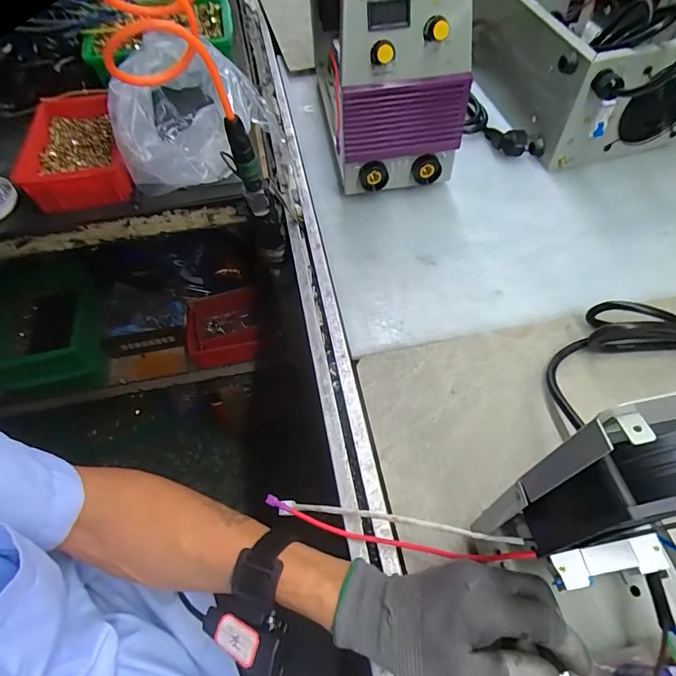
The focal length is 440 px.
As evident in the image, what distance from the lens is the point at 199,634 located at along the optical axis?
16.70 inches

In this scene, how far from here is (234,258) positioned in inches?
36.77

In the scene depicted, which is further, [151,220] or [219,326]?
[219,326]

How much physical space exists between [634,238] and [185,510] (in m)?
0.612

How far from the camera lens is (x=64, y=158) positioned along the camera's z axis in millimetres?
629

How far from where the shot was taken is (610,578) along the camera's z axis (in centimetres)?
35.6

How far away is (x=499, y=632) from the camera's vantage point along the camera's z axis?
0.917ft

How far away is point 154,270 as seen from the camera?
974 millimetres

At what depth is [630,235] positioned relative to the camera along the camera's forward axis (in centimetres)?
57.4

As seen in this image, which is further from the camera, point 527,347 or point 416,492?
point 527,347

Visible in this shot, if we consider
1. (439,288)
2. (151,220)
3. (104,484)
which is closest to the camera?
(104,484)

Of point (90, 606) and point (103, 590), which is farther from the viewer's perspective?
point (103, 590)

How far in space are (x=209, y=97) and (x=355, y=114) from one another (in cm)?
26.9

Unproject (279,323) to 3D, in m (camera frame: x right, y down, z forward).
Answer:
(-0.126, -0.030, 0.943)

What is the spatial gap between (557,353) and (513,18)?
721mm

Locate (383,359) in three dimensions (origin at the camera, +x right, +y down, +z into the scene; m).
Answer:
(0.050, 0.024, 0.488)

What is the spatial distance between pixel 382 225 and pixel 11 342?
2.668ft

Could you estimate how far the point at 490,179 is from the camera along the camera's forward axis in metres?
0.652

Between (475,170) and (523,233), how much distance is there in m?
0.137

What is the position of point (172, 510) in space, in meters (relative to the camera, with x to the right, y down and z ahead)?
(-0.134, 0.140, 0.358)

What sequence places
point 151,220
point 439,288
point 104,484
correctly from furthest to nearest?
point 151,220, point 439,288, point 104,484

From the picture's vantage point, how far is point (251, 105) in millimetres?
672

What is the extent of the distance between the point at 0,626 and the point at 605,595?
423mm
